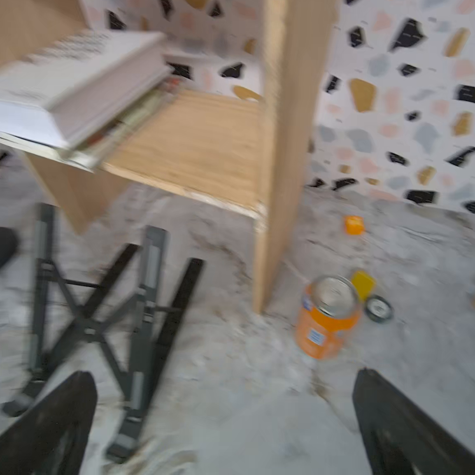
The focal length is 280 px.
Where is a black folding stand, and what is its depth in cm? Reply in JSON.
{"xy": [148, 355], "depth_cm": 33.2}
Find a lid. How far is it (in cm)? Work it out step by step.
Pixel: (335, 297)
Endpoints: (312, 297), (357, 297)
Span in the image = 357 - 312 = 45 px
Real span ≈ 5.1 cm
Distance from the camera = focal length · real span / span in the image = 280 · 5.1 / 45 = 31.7 cm
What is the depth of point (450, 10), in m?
0.37
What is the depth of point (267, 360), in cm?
39.1
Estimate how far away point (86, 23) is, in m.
0.45
